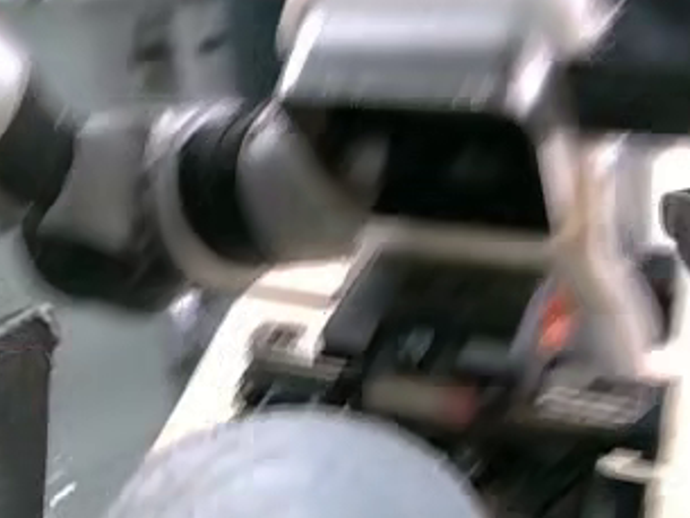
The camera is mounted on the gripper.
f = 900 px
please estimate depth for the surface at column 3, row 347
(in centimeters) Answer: 9.1 centimeters
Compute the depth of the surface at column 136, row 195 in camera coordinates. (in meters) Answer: 0.313 meters
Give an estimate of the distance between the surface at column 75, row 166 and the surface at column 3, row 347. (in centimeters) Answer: 24.6 centimeters
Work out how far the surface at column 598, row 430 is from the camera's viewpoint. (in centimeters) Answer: 14.5 centimeters
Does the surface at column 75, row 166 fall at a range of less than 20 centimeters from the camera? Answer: no
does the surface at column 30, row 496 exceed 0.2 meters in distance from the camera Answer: no
